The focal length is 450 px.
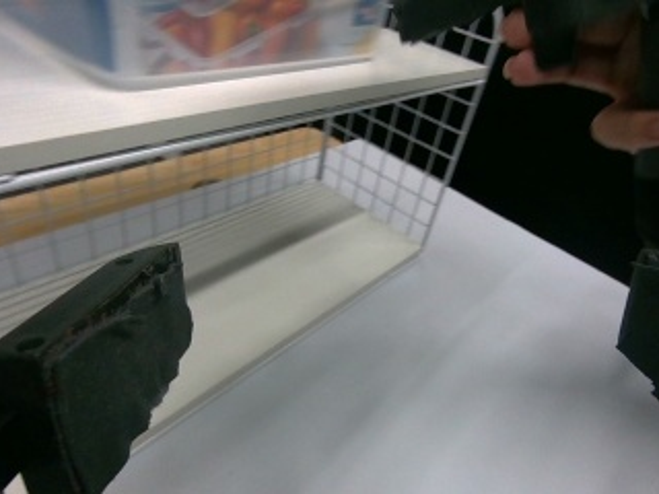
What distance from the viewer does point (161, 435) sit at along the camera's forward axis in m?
0.279

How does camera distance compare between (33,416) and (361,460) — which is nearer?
(33,416)

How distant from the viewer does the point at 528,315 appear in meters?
0.423

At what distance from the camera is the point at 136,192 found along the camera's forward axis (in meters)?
0.458

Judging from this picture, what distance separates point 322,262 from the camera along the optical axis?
0.414 meters

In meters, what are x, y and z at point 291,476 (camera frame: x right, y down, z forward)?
(-0.023, 0.139, 0.272)

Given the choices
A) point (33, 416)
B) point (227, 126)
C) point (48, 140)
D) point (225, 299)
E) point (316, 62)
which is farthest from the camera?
point (225, 299)

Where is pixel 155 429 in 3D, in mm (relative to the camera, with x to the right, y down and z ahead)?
(-103, 109, 273)

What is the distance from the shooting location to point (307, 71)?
25.1 centimetres

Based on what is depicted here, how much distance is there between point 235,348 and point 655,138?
0.907 ft

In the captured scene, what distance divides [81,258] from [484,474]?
13.61 inches

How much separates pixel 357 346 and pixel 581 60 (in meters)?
0.251

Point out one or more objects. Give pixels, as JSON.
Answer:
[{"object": "white wire-mesh rack", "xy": [394, 155]}]

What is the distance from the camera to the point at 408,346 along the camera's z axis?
0.368 m

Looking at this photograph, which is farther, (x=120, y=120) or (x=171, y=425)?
(x=171, y=425)

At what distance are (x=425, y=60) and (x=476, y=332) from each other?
0.234 meters

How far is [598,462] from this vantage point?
1.008 ft

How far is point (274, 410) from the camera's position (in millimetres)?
304
